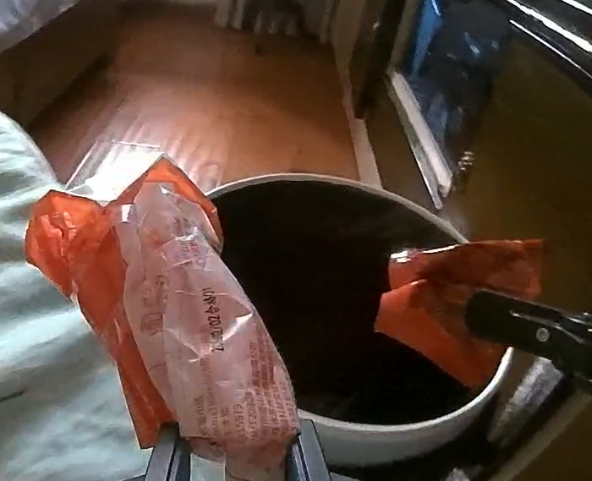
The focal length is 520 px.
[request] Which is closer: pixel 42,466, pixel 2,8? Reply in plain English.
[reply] That's pixel 42,466.
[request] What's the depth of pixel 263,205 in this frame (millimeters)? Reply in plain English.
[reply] Around 345 mm.
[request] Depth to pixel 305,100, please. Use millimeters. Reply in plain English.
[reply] It's about 1701 mm away.
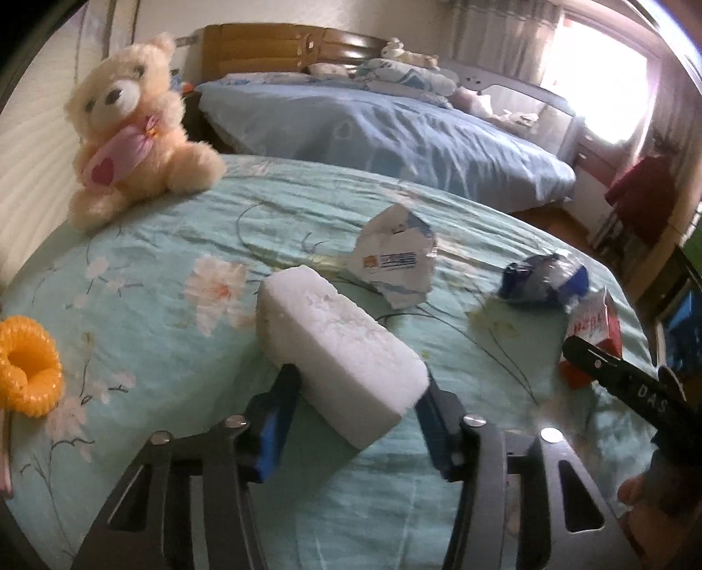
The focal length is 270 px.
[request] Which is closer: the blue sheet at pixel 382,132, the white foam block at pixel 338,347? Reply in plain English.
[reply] That's the white foam block.
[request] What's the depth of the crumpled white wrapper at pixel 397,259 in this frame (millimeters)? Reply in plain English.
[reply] Around 165 mm.
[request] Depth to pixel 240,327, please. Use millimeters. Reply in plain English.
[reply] It's about 149 mm away.
